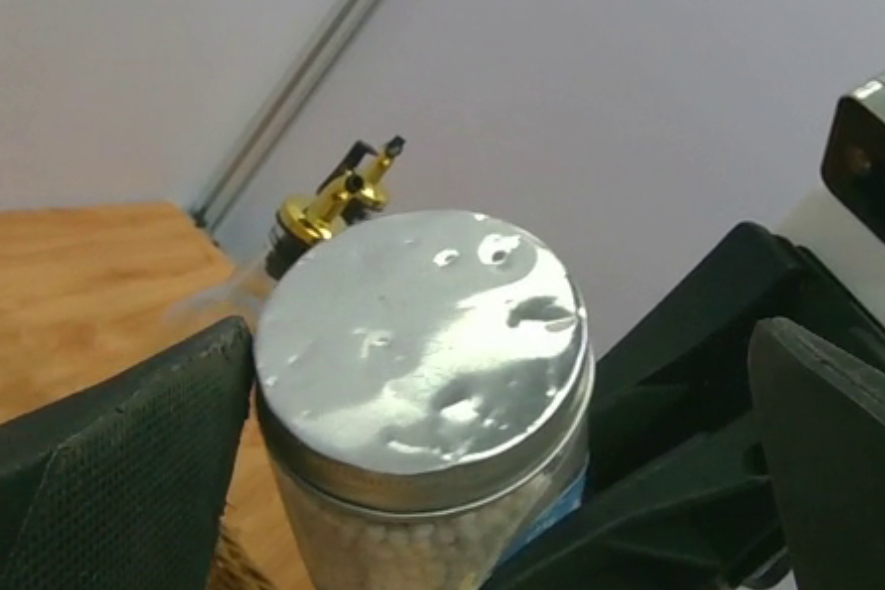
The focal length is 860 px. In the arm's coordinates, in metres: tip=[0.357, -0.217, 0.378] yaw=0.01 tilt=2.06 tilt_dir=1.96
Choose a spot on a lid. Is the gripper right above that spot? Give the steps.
Lid: at (425, 316)
Going straight down, the gripper lands at: (507, 321)
Offset right in the picture ≈ -0.012 m
Offset up in the picture ≈ -0.004 m
Picture right, in the arm's axes = (cos(yaw), sin(yaw)) = (cos(0.01), sin(0.01)) = (1.000, 0.010)
Picture up, in the arm's axes = (-sin(yaw), cos(yaw)) = (-0.010, 1.000)
Move = offset right × picture right + offset up × picture up = -0.012 × (1.000, 0.010) + (-0.004) × (-0.010, 1.000) = (-0.012, -0.004) m
New position = tip + move = (0.357, -0.217) + (-0.012, -0.004) = (0.345, -0.221) m
Length of the move = √((-0.012)² + (-0.004)²) = 0.013 m
Lined up (within 0.02 m)? 0.013 < 0.02, so yes
